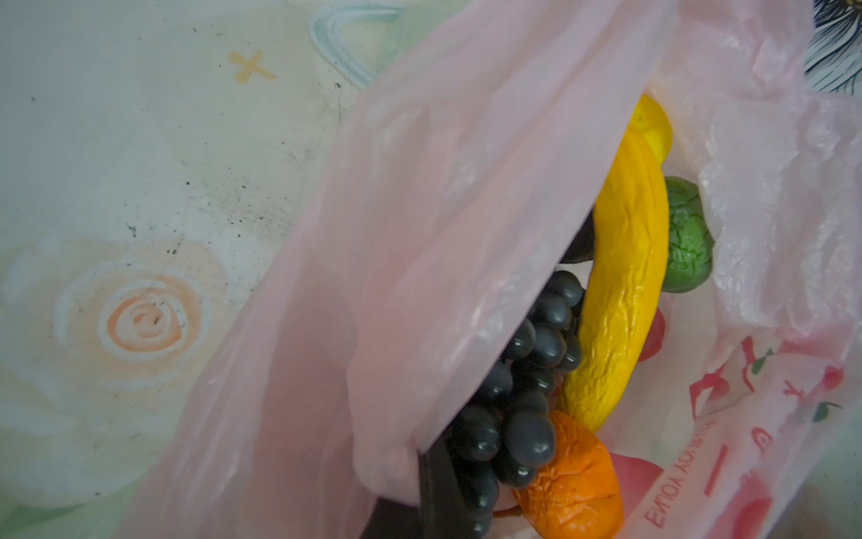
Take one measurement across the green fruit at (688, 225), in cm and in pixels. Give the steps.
Actual span ≈ 6.1 cm
Opposite edges: (687, 291), (690, 181)
Span in pixels = √((690 − 687)² + (291 − 181)²) = 110 px
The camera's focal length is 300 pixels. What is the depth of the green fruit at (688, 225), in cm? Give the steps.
Distance from the camera = focal length × actual span / span in pixels = 300 × 6.1 / 110 = 16.6 cm
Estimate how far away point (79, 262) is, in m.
0.13
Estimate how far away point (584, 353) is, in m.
0.15
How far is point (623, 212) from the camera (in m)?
0.14
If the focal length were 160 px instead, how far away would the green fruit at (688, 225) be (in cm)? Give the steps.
Distance from the camera = focal length × actual span / span in pixels = 160 × 6.1 / 110 = 8.9 cm
